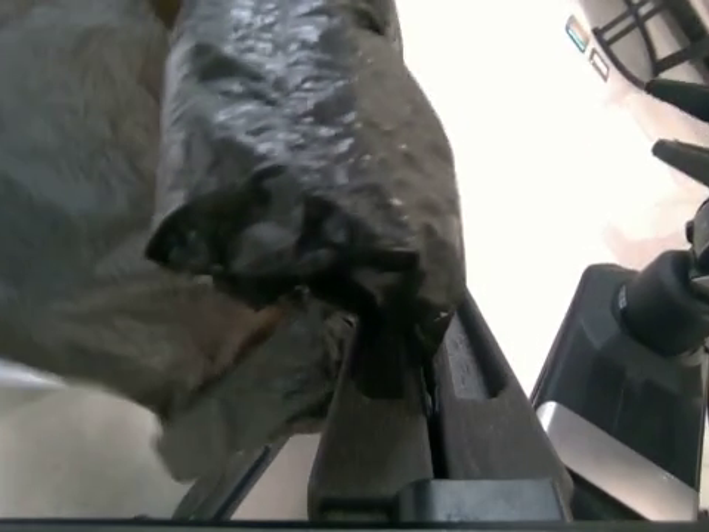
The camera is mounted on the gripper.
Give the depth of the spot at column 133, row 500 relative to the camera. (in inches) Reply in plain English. From the viewpoint of this photo, the spot at column 133, row 500 is 22.9 in away.
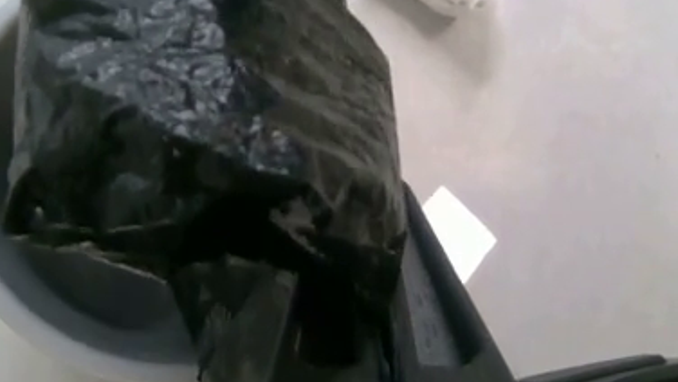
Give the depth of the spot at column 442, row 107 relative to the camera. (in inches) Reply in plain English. From the viewpoint of this photo, the spot at column 442, row 107 is 25.8 in away.
